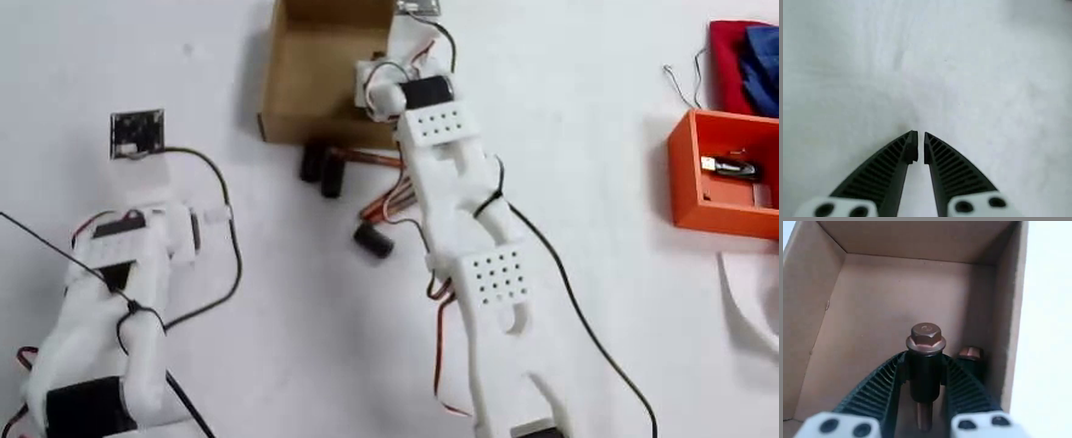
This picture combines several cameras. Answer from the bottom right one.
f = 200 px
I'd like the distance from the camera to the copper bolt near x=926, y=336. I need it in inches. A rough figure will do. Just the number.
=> 4
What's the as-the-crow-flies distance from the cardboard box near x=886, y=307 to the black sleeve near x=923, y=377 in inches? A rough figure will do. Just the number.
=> 3
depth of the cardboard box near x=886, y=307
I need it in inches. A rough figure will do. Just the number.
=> 7
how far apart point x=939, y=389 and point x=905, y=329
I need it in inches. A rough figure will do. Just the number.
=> 2
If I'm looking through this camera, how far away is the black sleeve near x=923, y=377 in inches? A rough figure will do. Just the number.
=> 5
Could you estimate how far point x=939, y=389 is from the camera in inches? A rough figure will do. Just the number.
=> 5
